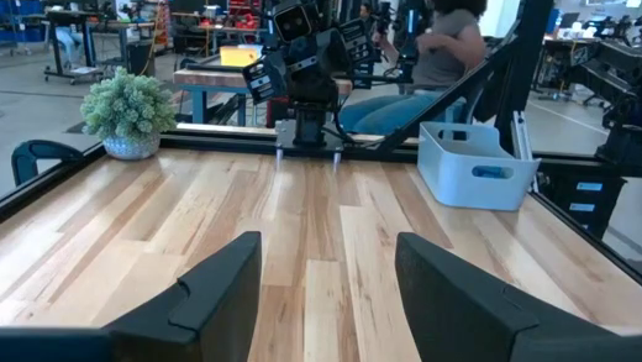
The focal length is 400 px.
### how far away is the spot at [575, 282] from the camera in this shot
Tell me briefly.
Roughly 44.4cm.

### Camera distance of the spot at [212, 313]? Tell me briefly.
The camera is 6.3cm from the spot at [212, 313].

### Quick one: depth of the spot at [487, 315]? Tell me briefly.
Estimated at 6.7cm.

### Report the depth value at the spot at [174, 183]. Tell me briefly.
That's 60.1cm.

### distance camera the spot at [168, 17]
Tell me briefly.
I'd say 451.8cm.

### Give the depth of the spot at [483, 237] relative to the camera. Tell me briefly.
Somewhere near 52.1cm.

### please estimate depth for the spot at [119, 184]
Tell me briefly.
57.9cm from the camera.

